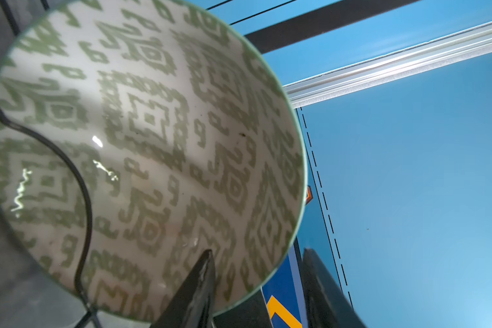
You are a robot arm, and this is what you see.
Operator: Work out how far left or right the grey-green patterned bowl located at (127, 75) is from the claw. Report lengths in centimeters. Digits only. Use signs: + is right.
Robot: -6.3
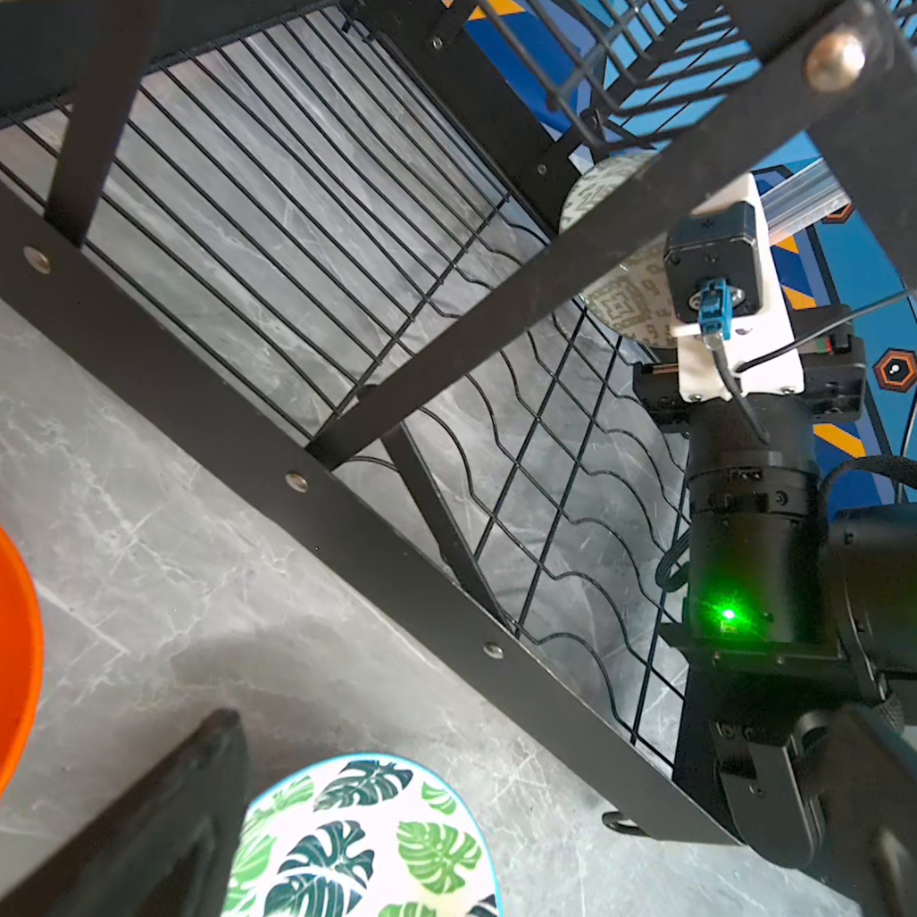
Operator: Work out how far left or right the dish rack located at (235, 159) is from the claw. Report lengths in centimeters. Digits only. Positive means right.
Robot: -15.0
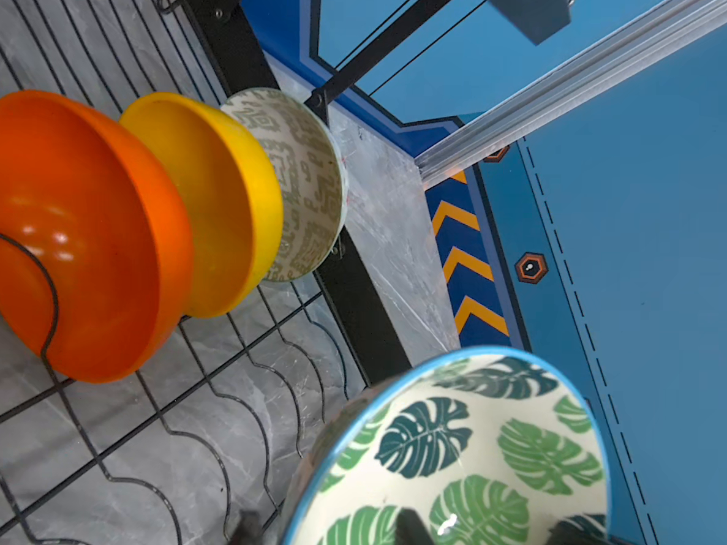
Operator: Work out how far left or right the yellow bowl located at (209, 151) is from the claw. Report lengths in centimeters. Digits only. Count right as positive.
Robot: -5.9
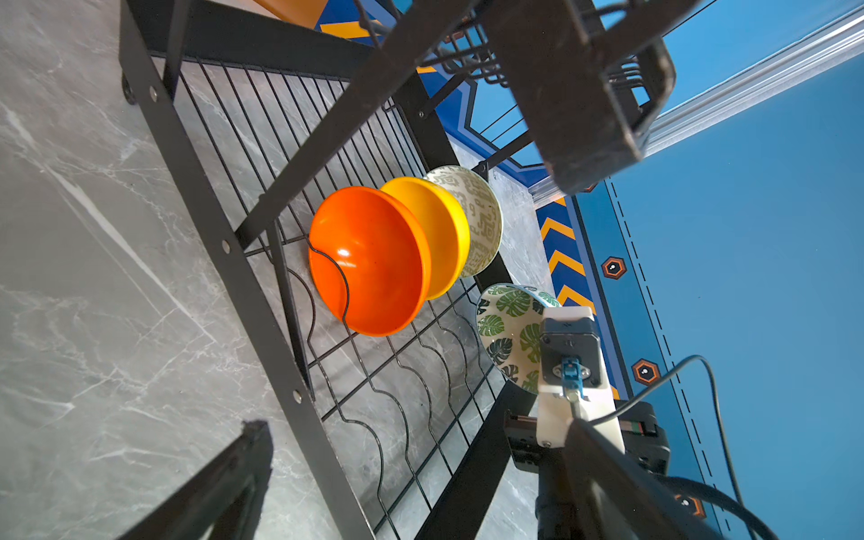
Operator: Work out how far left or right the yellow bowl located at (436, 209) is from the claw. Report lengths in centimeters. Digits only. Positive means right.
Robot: 1.2
